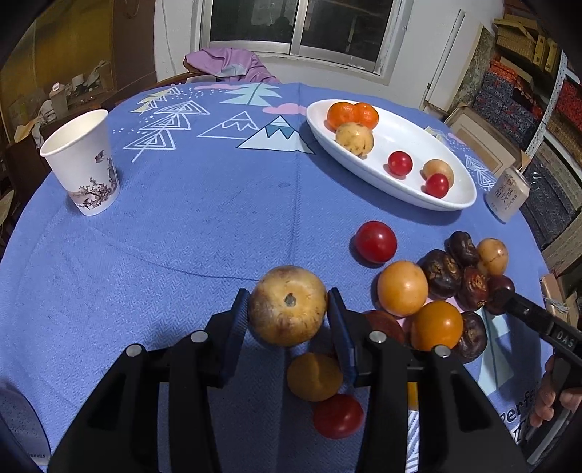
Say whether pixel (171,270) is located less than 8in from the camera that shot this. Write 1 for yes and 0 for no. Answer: 1
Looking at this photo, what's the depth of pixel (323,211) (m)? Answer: Roughly 0.190m.
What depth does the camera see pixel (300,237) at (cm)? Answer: Roughly 17.0cm.
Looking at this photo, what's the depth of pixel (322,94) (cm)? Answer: Roughly 38.9cm.
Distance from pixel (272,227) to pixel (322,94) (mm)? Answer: Roughly 372mm.
